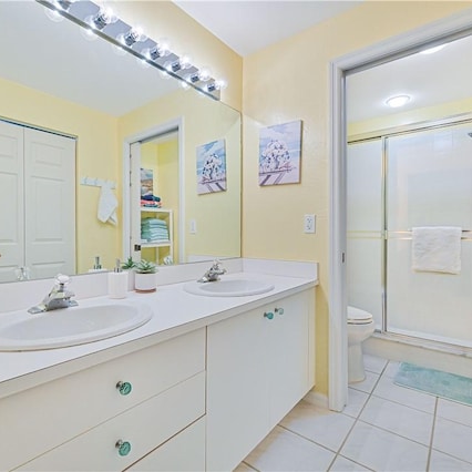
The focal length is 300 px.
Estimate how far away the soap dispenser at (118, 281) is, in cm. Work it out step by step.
Endpoints: (118, 259), (118, 298)
True size ≈ 16.7 cm
Size in pixels = 298 - 259 = 39 px
Depth = focal length * true size / size in pixels = 300 * 16.7 / 39 = 128.5 cm
